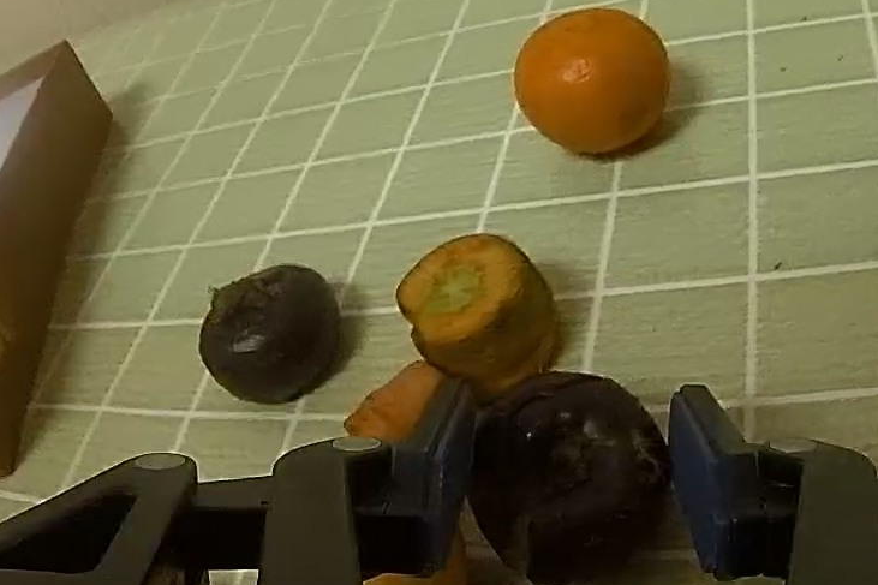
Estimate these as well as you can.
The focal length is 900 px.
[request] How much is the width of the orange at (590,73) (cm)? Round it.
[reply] 4 cm.
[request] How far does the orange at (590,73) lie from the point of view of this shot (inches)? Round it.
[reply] 9 in.
